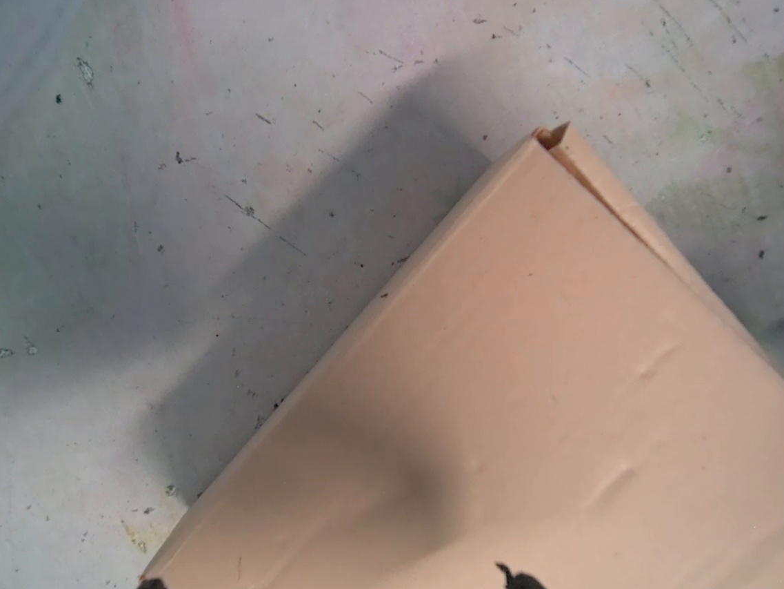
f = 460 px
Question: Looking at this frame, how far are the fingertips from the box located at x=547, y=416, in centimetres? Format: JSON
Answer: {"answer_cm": 5.8}

